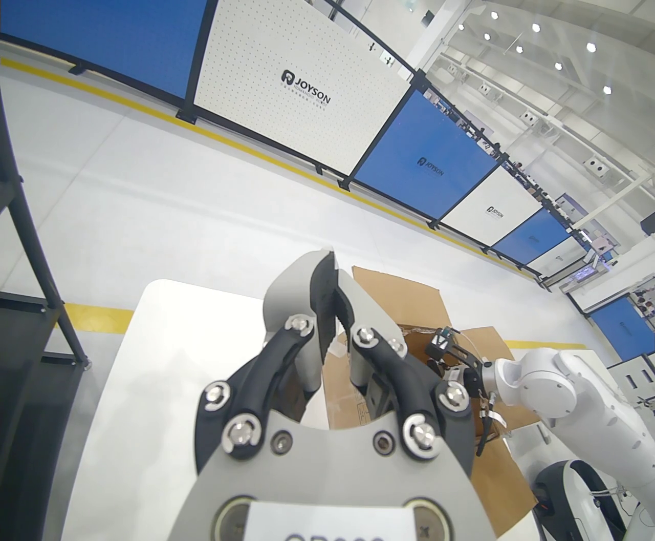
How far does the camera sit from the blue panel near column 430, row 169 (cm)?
Approximately 251.6cm.
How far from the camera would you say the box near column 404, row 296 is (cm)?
Approximately 56.5cm.
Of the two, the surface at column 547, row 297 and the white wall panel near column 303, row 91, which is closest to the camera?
The white wall panel near column 303, row 91.
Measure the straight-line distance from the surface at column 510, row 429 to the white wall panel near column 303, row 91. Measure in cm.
Approximately 224.2cm.
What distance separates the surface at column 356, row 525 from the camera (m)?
Approximately 0.044m.
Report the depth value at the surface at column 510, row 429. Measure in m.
Approximately 0.450m.
